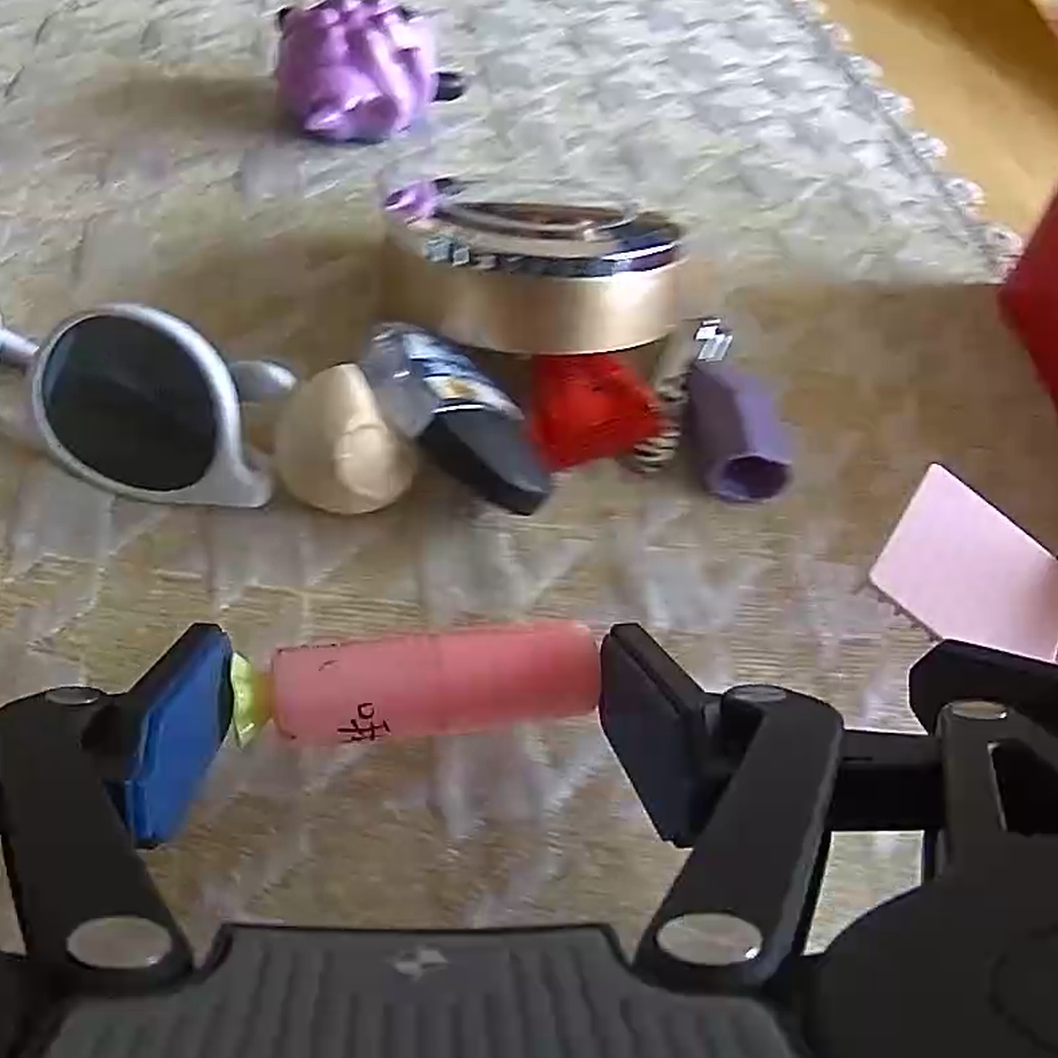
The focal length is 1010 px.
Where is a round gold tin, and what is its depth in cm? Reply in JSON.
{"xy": [531, 282], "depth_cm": 22.4}
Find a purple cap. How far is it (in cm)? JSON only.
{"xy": [744, 433], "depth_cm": 22.7}
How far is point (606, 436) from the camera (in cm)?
23.2
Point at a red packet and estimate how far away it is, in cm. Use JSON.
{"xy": [588, 405], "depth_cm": 23.3}
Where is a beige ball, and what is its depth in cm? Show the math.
Position in the image: (342, 456)
Edges: (293, 387), (376, 511)
Span in pixels = sqrt((376 - 293)^2 + (511 - 387)^2) = 149 px
True span: about 3.1 cm
Distance = focal length * true span / span in pixels = 1010 * 3.1 / 149 = 21.0 cm
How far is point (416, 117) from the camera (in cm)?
31.5
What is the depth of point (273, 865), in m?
0.162
